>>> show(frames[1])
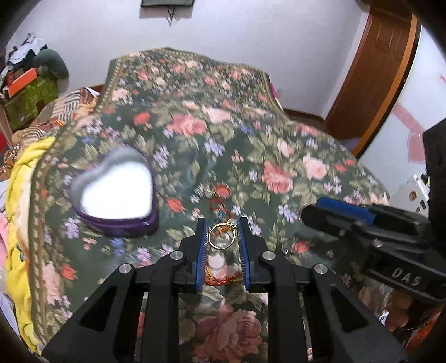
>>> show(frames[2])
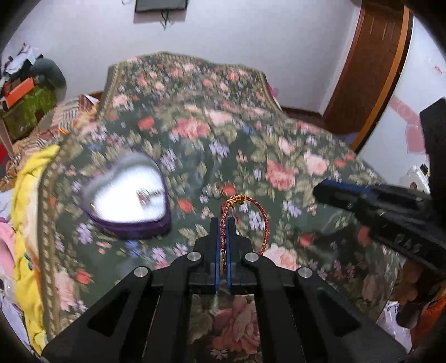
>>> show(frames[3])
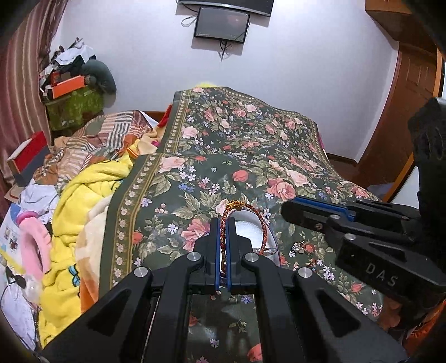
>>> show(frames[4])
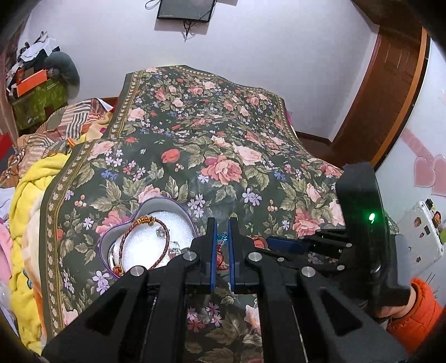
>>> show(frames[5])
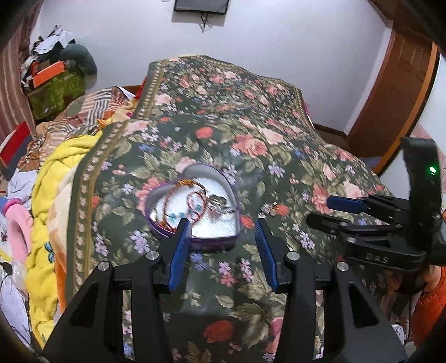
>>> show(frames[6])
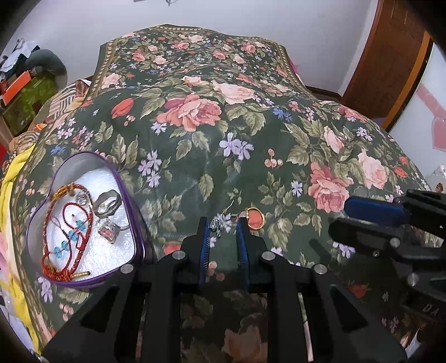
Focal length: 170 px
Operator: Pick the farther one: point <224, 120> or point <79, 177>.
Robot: Point <224, 120>
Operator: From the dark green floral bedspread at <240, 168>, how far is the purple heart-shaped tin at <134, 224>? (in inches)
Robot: Roughly 3.4 inches
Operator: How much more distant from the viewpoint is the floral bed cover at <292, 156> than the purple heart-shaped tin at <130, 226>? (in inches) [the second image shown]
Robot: Roughly 5.6 inches
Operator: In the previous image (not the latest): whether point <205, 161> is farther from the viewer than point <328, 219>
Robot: Yes
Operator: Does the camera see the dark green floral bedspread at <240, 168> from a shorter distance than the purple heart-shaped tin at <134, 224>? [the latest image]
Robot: No
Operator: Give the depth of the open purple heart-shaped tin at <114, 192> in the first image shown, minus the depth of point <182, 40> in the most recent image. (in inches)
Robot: -12.1 inches
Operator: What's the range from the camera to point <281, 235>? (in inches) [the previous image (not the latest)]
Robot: Roughly 7.6 inches
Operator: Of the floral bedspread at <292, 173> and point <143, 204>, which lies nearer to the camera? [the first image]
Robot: Point <143, 204>
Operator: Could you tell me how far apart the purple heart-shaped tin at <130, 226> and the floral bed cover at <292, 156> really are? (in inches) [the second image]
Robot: Roughly 10.2 inches
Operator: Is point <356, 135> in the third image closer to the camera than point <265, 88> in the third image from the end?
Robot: No
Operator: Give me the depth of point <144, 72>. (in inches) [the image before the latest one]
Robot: Roughly 43.6 inches
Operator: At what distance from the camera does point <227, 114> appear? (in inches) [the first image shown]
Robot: Roughly 11.7 inches
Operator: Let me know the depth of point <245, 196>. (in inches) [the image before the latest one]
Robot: Roughly 8.8 inches
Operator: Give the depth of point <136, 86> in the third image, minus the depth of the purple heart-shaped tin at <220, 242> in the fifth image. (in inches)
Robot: 40.4 inches
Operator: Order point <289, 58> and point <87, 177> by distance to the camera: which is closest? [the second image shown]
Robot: Point <87, 177>
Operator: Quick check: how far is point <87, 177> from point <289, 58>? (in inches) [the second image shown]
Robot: Roughly 72.8 inches
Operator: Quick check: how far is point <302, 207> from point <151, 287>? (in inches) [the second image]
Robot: Roughly 8.1 inches
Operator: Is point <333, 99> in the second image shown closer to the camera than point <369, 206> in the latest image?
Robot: No
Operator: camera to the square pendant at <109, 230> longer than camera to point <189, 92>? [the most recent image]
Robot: No
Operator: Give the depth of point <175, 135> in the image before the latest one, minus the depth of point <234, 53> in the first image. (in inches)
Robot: -35.8 inches
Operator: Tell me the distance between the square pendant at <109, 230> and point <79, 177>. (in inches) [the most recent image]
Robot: Roughly 1.9 inches
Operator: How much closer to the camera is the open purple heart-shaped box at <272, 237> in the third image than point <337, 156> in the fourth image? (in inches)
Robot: 62.7 inches
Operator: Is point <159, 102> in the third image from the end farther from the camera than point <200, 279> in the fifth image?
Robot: Yes
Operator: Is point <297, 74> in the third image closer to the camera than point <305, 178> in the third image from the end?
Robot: No
